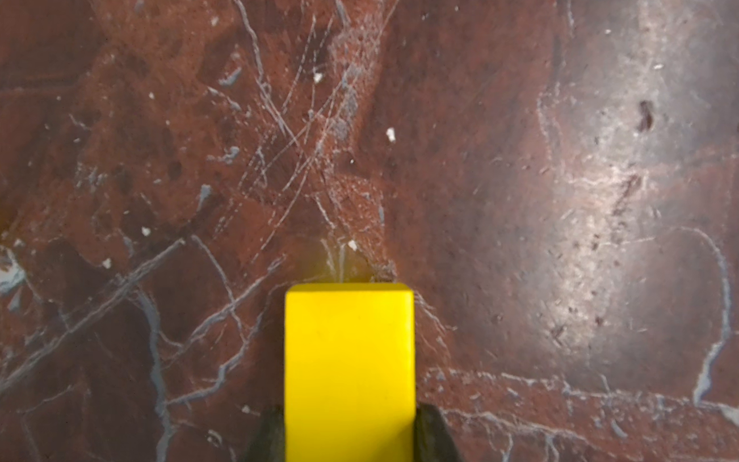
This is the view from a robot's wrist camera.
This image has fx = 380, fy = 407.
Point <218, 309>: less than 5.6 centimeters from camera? no
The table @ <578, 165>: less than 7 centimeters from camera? no
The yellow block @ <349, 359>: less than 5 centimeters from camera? no
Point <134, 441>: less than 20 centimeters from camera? yes
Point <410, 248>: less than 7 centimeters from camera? no
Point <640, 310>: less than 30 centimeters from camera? yes
